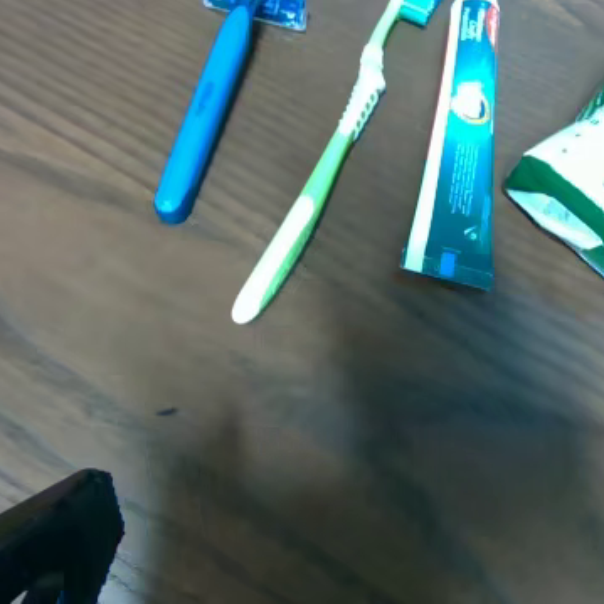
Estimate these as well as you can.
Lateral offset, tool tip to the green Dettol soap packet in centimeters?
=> Right 8.1 centimetres
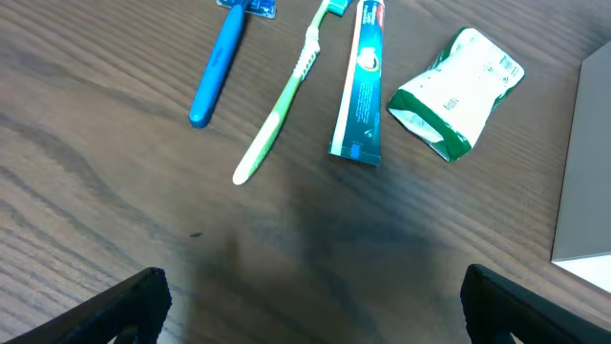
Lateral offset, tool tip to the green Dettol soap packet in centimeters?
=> Right 8.1 centimetres
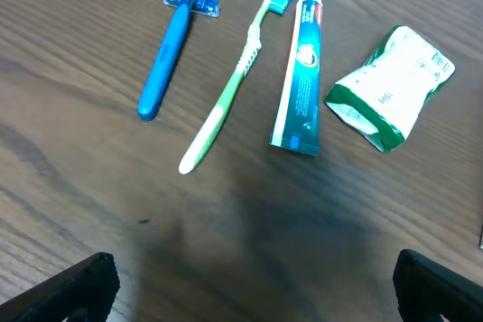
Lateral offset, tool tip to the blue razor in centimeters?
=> Left 5.2 centimetres
